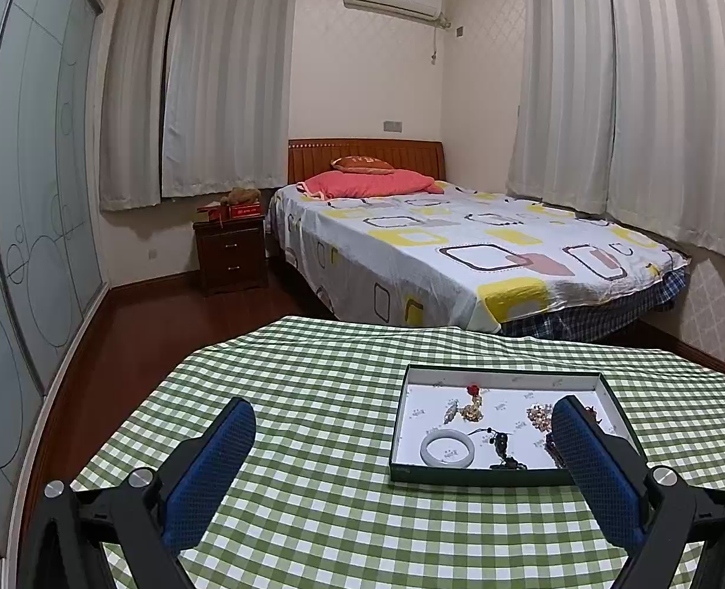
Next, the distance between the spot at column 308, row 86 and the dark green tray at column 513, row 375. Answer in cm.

257.8

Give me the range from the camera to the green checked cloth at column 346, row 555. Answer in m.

0.291

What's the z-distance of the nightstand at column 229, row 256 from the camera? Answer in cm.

218.1

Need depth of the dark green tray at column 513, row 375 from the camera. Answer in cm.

52.2

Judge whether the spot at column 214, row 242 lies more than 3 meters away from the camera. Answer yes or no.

No

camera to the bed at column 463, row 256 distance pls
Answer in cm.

96.6

